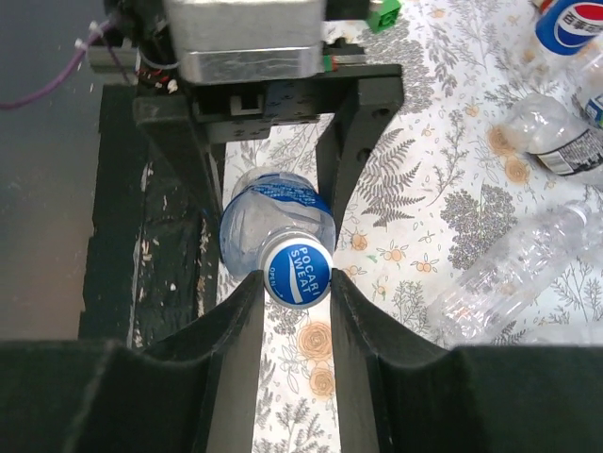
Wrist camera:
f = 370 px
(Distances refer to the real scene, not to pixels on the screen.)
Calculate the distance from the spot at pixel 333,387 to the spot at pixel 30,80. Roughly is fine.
50 centimeters
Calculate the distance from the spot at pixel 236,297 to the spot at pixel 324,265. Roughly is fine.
5 centimeters
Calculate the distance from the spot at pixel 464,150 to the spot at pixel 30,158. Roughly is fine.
51 centimeters
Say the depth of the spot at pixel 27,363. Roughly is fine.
3 centimeters
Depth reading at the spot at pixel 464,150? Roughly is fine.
44 centimeters
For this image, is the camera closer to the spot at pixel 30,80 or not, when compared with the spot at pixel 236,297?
no
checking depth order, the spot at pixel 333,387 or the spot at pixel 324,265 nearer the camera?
the spot at pixel 324,265
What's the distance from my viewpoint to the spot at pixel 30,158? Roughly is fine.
42 centimeters
